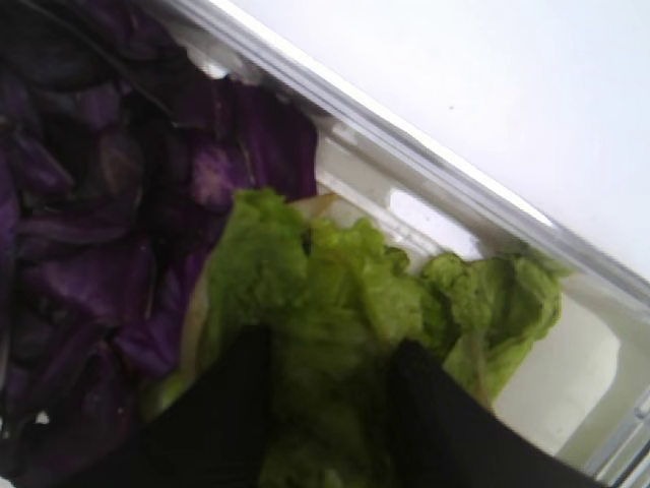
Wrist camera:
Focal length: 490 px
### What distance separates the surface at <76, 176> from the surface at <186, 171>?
Roughly 2.5 centimeters

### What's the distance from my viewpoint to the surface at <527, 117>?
Roughly 13.4 centimeters

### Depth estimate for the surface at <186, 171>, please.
Roughly 12.6 centimeters

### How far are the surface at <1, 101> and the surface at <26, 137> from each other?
Roughly 1.8 centimeters

